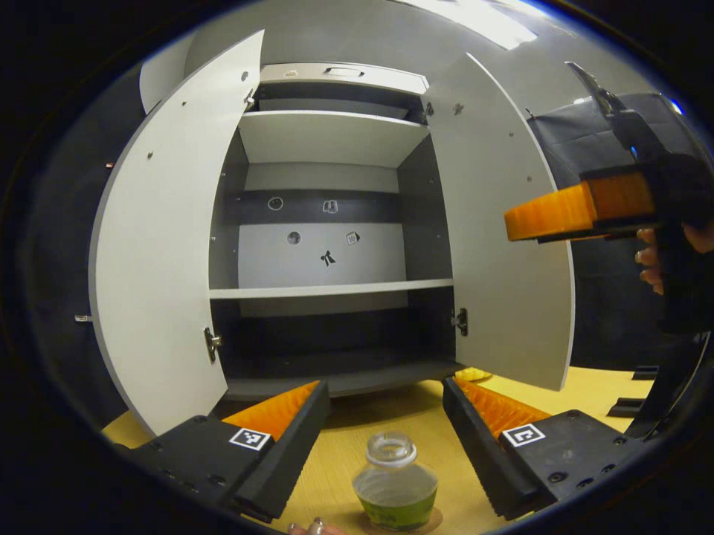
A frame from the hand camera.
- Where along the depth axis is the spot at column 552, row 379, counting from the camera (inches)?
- Close to 8.4 inches.
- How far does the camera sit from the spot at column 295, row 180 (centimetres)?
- It's 67.9 centimetres away.
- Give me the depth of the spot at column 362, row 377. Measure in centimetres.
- 45.0 centimetres, roughly.
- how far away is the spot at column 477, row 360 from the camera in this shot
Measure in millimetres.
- About 380 millimetres.
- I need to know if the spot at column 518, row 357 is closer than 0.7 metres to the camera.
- Yep
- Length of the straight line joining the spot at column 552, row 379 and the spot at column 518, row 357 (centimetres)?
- Roughly 7.8 centimetres.
